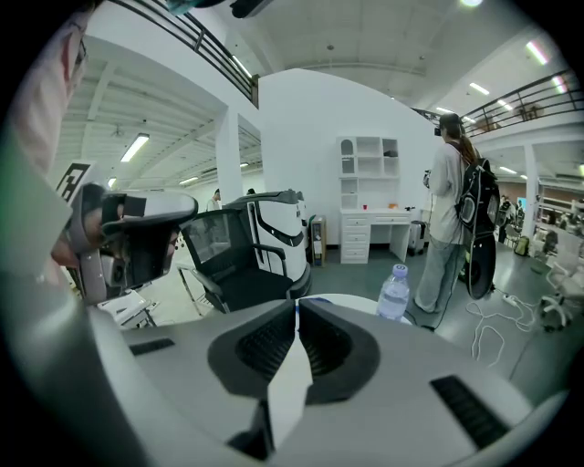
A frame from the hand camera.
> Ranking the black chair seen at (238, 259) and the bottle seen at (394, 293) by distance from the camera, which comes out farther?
the black chair
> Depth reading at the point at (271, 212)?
about 1.10 meters
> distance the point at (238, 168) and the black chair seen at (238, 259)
about 1.28 meters
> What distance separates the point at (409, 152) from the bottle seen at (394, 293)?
about 2.65 meters
